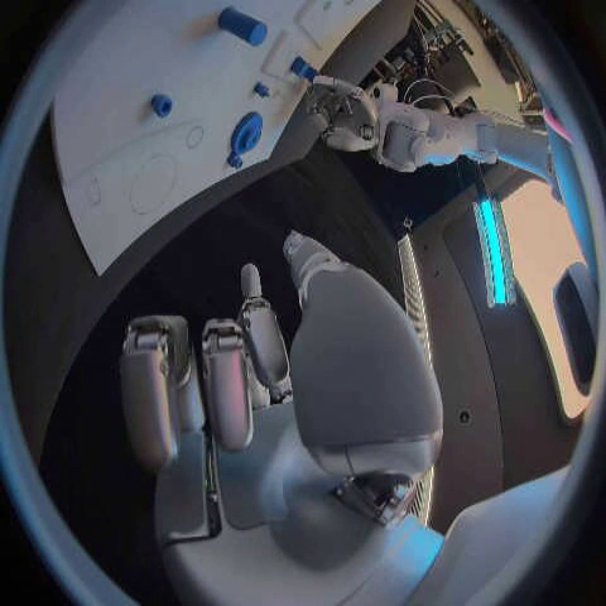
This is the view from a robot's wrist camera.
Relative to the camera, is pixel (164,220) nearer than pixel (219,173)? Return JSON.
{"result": true}
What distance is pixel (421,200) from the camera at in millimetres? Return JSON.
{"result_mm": 2144}
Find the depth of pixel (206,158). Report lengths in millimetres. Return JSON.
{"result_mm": 181}
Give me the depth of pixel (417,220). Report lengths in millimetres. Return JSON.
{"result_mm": 2351}
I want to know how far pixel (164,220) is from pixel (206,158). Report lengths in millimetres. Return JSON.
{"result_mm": 96}
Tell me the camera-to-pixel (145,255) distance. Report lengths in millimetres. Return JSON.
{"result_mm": 195}
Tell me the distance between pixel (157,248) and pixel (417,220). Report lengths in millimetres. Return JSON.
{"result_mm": 3281}
